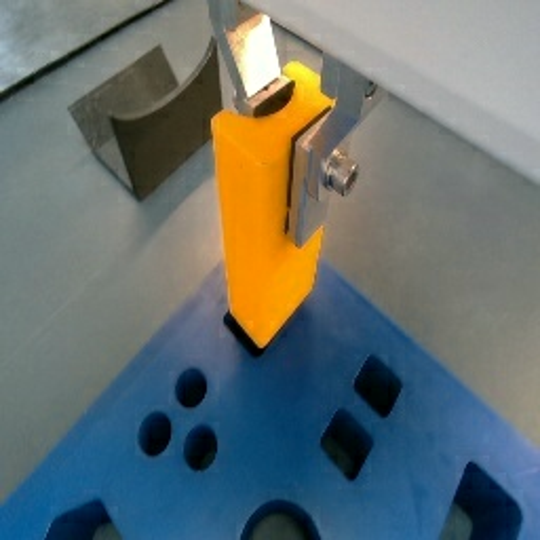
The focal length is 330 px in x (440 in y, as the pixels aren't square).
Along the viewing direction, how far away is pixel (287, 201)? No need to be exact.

It's 13 centimetres away.

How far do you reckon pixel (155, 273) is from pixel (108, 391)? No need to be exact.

About 11 centimetres.

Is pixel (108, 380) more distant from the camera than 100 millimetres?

Yes

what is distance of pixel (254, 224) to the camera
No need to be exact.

Somewhere near 13 centimetres.

